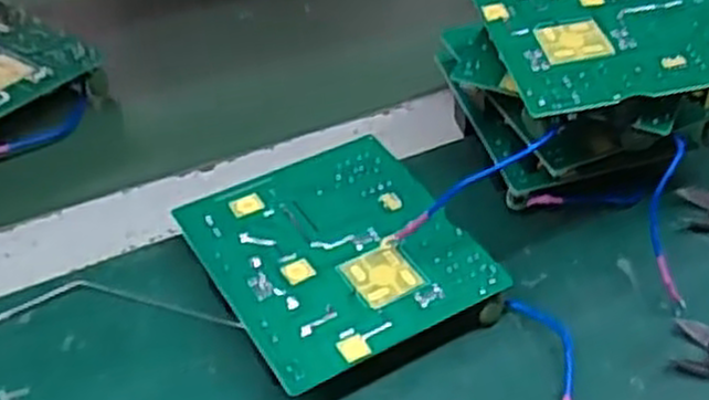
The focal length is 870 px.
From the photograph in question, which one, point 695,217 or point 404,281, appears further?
point 695,217

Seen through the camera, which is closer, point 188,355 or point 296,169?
point 188,355

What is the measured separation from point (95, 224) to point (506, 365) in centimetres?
22.6

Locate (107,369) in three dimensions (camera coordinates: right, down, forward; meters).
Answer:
(-0.107, 0.076, 0.404)

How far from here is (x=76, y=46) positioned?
566mm

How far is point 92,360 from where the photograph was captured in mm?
408

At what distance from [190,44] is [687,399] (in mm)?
432

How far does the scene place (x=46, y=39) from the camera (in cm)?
57.4

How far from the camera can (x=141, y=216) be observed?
1.562 ft

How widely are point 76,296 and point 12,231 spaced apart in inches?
2.59

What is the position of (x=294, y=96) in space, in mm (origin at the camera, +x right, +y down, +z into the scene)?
(-40, -72, 627)

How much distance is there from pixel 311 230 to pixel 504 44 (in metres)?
0.129

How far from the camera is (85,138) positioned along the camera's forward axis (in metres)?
0.553

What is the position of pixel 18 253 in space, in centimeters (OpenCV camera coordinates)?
(-16.4, 2.7, 46.4)

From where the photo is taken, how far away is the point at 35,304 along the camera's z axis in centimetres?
43.7

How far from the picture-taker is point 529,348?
397 millimetres

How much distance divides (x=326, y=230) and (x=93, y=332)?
115 mm

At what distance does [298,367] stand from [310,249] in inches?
2.73

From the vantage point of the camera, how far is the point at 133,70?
0.634m

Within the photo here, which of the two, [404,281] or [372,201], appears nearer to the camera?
[404,281]

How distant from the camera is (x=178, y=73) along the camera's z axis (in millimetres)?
636
